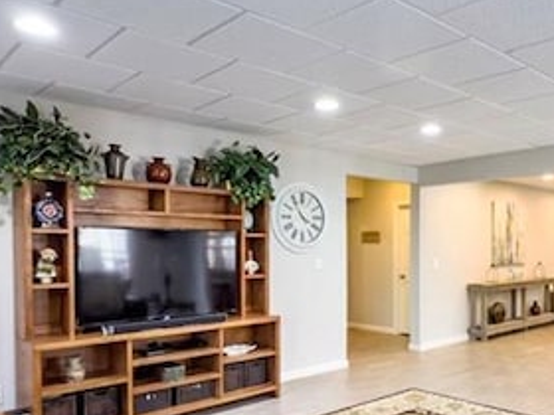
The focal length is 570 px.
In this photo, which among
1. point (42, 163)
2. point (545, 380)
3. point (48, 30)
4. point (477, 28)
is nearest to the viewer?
point (477, 28)

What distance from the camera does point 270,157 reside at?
539 cm

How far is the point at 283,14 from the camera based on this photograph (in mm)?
2744

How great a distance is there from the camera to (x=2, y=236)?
4329mm

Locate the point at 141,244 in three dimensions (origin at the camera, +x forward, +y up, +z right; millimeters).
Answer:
(4513, -305, -949)

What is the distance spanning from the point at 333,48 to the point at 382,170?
3585mm

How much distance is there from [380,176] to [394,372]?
2249 mm

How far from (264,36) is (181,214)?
207 centimetres

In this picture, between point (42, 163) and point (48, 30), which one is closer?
point (48, 30)

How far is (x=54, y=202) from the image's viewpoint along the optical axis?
14.4 ft

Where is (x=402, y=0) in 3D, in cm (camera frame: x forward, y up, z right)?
(248, 86, 55)

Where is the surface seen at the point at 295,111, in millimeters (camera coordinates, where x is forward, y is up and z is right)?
(4475, 694, 183)

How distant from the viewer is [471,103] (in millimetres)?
3954

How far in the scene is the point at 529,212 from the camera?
8.77 meters

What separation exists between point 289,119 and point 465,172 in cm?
249

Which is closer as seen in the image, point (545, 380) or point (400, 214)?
point (545, 380)

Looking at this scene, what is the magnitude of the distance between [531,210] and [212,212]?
5.93 metres

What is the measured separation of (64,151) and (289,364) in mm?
2768

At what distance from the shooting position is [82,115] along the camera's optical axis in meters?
4.66

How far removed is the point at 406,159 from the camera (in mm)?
6354

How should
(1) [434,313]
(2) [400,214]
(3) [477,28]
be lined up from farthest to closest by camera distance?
(2) [400,214]
(1) [434,313]
(3) [477,28]

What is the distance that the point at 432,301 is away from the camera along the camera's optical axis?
23.1 ft

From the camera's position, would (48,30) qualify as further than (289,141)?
No
